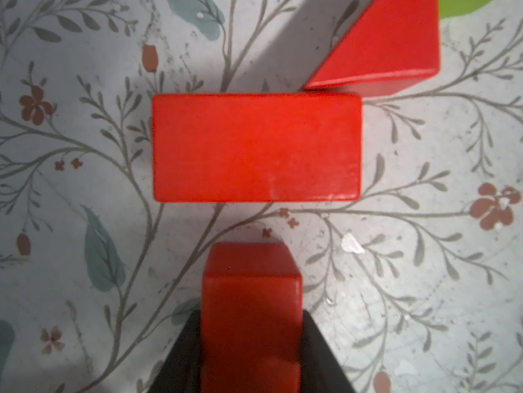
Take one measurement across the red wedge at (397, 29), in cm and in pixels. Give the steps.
True span ≈ 2.5 cm
Opposite edges: (368, 6), (440, 63)
Span in pixels = √((440 - 368)² + (63 - 6)²) = 92 px
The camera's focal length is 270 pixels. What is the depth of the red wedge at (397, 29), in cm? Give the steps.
Distance from the camera = focal length × true span / span in pixels = 270 × 2.5 / 92 = 7.3 cm
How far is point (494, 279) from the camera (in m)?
0.11
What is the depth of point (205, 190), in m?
0.08
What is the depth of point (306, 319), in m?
0.09
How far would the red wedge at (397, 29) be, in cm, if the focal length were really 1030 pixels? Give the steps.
Distance from the camera = focal length × true span / span in pixels = 1030 × 2.5 / 92 = 28.0 cm
